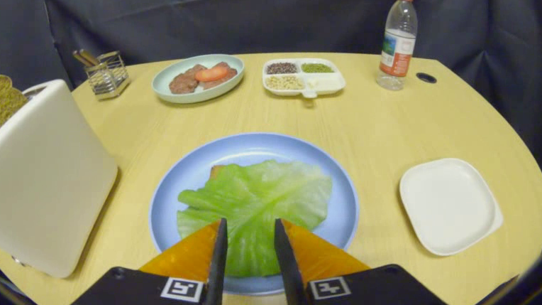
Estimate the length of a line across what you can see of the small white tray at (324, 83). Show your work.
True size ≈ 16.9 cm
Edges: (262, 77), (343, 77)
Apparent size = 343 - 262 = 81 px
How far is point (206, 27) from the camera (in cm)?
67.7
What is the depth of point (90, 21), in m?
0.61
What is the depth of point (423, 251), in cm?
14.7
